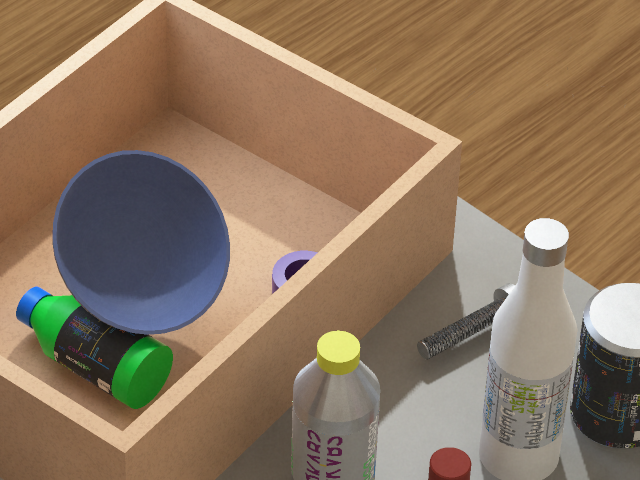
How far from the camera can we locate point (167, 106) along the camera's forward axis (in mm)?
2124

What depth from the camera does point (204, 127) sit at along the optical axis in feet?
6.917

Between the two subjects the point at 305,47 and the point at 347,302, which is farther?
the point at 305,47

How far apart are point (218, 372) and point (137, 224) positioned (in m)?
0.201

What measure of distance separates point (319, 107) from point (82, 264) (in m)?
0.241

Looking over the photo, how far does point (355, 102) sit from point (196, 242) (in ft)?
0.558

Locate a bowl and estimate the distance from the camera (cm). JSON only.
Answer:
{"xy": [141, 242], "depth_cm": 191.9}

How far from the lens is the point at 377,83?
3324 mm

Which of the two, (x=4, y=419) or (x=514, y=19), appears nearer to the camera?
(x=4, y=419)

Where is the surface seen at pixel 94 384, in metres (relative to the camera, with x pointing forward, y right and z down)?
(1.879, -0.169, 0.108)

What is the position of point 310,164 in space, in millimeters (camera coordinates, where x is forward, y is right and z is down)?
(2046, -8, -62)

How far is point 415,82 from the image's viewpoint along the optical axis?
130.99 inches

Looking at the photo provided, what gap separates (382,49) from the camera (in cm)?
337.3

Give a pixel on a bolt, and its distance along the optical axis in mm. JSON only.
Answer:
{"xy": [463, 326], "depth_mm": 1929}

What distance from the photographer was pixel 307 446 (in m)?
1.781

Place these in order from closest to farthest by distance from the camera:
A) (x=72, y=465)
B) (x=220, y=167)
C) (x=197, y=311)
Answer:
(x=72, y=465), (x=197, y=311), (x=220, y=167)

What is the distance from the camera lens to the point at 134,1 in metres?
3.431

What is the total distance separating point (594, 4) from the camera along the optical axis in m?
3.451

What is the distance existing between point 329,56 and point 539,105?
11.46 inches
